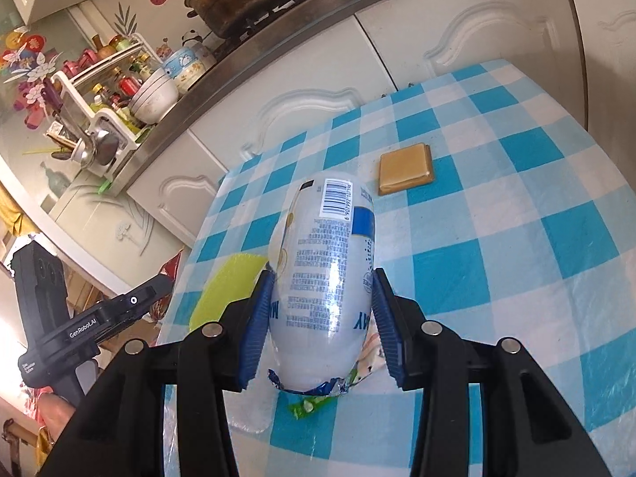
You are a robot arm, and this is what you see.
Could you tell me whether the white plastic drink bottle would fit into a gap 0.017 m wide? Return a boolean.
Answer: False
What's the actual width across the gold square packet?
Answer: 0.062 m.
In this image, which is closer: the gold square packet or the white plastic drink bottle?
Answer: The white plastic drink bottle.
